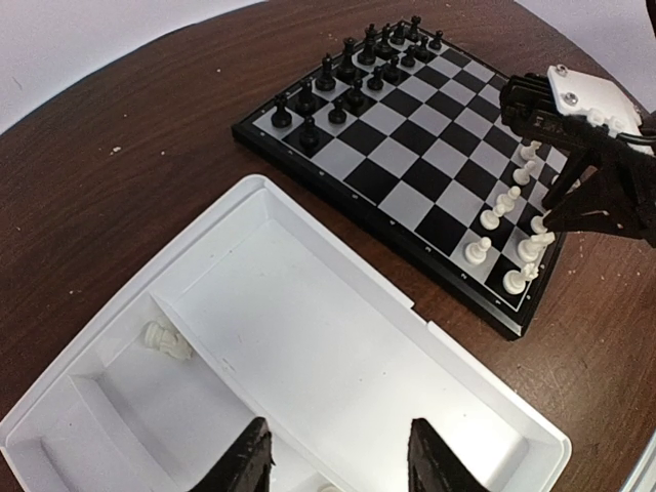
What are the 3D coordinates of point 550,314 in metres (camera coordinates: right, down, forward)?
(0.173, 0.047, 0.240)

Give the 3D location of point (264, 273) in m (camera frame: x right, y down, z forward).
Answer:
(-0.050, 0.012, 0.233)

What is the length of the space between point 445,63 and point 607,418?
0.389m

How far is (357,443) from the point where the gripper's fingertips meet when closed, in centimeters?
11.8

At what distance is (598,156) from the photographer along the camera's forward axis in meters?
0.171

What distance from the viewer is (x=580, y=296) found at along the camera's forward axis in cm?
24.9

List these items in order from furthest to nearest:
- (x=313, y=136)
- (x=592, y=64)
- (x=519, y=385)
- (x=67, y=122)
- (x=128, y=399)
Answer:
(x=592, y=64) → (x=67, y=122) → (x=313, y=136) → (x=519, y=385) → (x=128, y=399)

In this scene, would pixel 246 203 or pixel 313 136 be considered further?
pixel 313 136

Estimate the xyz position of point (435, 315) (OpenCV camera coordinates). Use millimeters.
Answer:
(69, 41, 234)

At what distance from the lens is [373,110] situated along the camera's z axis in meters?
0.288

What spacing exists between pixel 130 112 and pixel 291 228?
232mm

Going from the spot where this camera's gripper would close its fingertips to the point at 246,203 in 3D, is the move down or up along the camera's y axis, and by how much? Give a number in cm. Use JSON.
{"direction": "up", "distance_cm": 8.7}

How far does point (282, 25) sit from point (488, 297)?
39.6 centimetres

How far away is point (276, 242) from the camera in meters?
0.243

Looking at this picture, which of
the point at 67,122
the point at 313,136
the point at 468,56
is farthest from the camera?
the point at 468,56

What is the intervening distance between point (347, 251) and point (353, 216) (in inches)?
2.16

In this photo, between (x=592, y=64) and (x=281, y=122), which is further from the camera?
(x=592, y=64)

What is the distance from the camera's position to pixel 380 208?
9.69 inches

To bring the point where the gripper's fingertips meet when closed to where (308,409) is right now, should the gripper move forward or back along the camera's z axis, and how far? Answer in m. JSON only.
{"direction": "forward", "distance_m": 0.106}

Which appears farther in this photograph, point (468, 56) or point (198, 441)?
point (468, 56)

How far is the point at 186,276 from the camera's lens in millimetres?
212

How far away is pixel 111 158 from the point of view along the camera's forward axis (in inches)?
10.56

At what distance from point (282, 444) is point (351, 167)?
0.202 metres

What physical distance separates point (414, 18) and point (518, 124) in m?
0.274

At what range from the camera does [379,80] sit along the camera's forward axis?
295 mm

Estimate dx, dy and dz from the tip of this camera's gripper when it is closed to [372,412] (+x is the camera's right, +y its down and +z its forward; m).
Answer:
(0.021, 0.045, 0.108)

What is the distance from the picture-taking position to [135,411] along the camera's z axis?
186 millimetres
